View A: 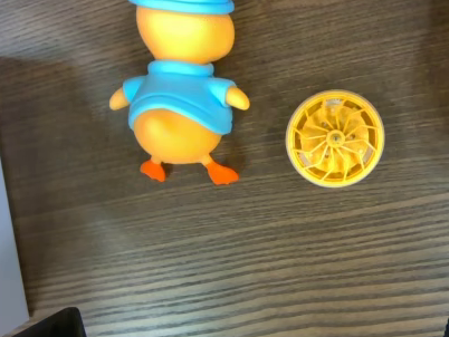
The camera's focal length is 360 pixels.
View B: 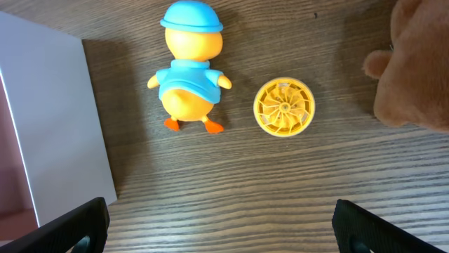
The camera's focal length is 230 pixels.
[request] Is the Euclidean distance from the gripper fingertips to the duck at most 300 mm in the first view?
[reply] Yes
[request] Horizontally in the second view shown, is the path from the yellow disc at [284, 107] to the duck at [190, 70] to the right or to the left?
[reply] Left
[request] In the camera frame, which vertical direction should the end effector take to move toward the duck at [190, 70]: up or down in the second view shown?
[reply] Up
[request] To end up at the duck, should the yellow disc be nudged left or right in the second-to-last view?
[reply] Left
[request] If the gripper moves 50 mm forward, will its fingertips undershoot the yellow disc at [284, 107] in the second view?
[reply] Yes
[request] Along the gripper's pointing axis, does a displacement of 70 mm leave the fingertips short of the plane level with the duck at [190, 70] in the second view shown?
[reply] Yes
